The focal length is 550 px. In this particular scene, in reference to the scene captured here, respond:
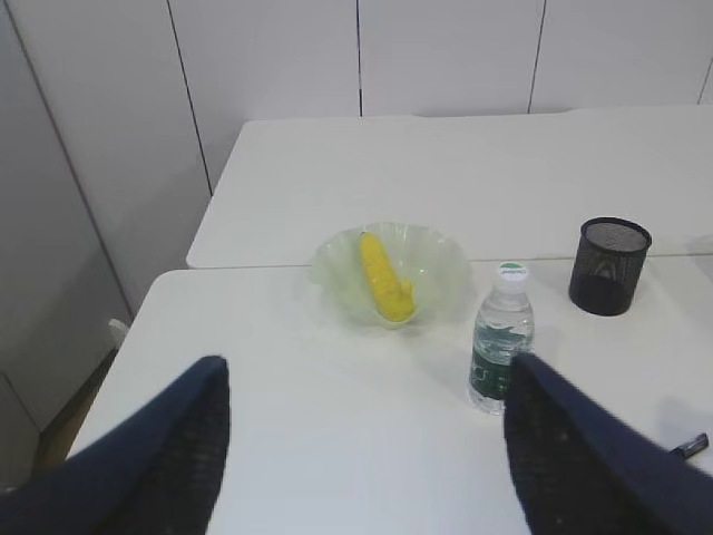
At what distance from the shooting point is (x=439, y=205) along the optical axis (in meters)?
0.979

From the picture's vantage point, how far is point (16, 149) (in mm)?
1221

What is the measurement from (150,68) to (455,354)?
3.267ft

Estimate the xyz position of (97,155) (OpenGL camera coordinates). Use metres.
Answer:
(-0.657, 0.238, -1.395)

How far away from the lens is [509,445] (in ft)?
0.371

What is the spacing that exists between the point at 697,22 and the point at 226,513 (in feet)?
4.400

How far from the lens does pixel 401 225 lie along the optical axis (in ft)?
2.739

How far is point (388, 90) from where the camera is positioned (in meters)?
1.302

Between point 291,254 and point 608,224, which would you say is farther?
point 291,254

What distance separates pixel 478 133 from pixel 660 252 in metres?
0.512

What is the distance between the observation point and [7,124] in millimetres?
1190

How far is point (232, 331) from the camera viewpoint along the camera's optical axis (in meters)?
0.729

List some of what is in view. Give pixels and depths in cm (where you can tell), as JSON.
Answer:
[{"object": "banana", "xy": [383, 276], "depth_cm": 74.5}, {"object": "black mesh pen holder", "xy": [608, 264]}, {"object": "plate", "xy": [441, 262], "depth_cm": 78.8}, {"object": "water bottle", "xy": [501, 352]}]

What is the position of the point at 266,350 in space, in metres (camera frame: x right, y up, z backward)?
(-0.115, -0.128, -0.697)

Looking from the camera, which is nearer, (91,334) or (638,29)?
(638,29)

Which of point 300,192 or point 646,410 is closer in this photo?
point 646,410

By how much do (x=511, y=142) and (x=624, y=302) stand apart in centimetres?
55.9

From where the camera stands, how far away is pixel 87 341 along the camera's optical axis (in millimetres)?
1530
